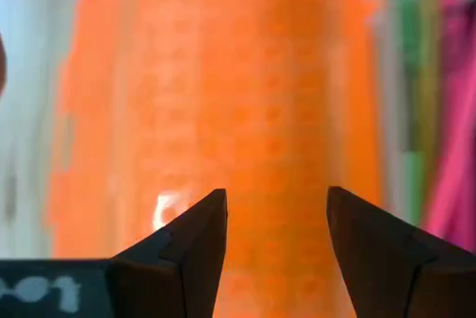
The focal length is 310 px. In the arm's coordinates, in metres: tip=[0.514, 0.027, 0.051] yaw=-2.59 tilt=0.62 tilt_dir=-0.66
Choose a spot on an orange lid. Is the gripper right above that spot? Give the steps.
Orange lid: pixel (259, 165)
Spot straight below the gripper: (293, 207)
Error right in the image ≈ -0.017 m
Error up in the image ≈ 0.021 m
Image right, in the arm's axes = (cos(yaw), sin(yaw)) = (cos(-2.59), sin(-2.59)) = (-0.852, -0.524)
Image up, in the arm's axes = (-sin(yaw), cos(yaw)) = (0.524, -0.852)
Move = error right × image right + error up × image up = -0.017 × (-0.852, -0.524) + 0.021 × (0.524, -0.852) = (0.025, -0.009) m
New position = tip + move = (0.514, 0.027) + (0.025, -0.009) = (0.539, 0.018) m
Distance to move = √(0.025² + (-0.009)²) = 0.027 m
Lined up (within 0.02 m)? 0.027 ≥ 0.02, so no
